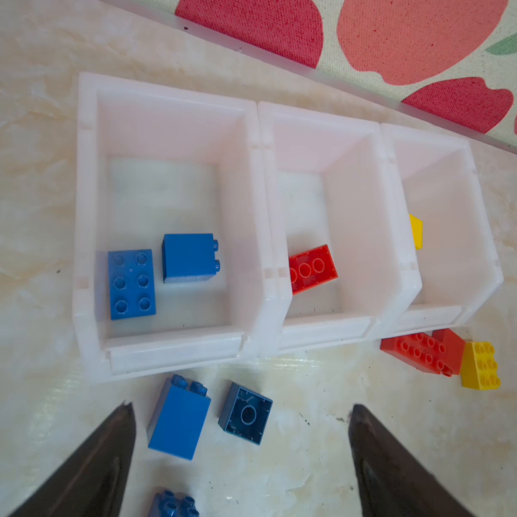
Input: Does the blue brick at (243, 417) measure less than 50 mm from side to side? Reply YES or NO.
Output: YES
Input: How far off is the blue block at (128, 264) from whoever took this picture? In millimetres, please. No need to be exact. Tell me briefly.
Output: Close to 216 mm.
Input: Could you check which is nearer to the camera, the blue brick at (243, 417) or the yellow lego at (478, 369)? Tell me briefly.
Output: The blue brick, by the look of it.
